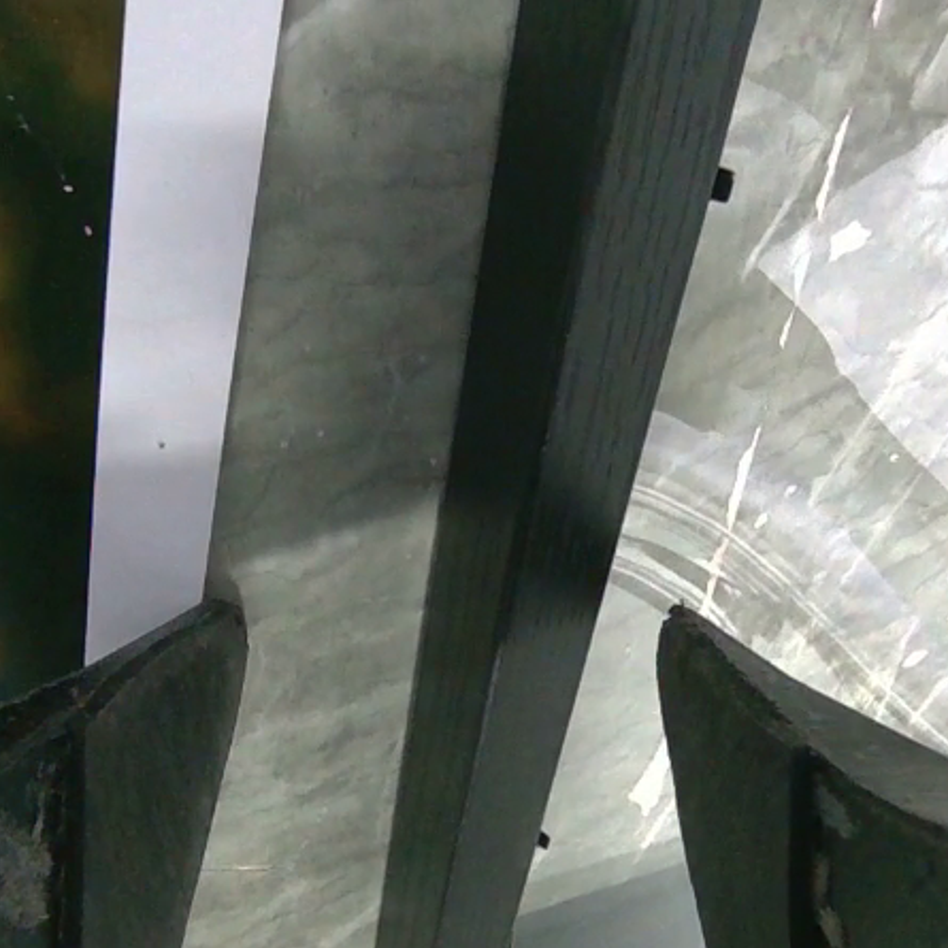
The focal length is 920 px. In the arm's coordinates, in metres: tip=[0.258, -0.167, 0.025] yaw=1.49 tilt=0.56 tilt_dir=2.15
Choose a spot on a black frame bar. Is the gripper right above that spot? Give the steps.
Black frame bar: pixel (627, 58)
Where the gripper would land: (445, 618)
Error right in the picture ≈ 0.017 m
Error up in the picture ≈ 0.083 m
Picture right, in the arm's axes = (cos(yaw), sin(yaw)) = (cos(1.49), sin(1.49)) = (0.081, 0.997)
Picture up, in the arm's axes = (-sin(yaw), cos(yaw)) = (-0.997, 0.081)
Move = error right × picture right + error up × picture up = 0.017 × (0.081, 0.997) + 0.083 × (-0.997, 0.081) = (-0.081, 0.024) m
Target = tip + move = (0.258, -0.167) + (-0.081, 0.024) = (0.177, -0.143) m
Distance to move = √((-0.081)² + 0.024²) = 0.084 m
Lined up (within 0.02 m)? 0.084 ≥ 0.02, so no
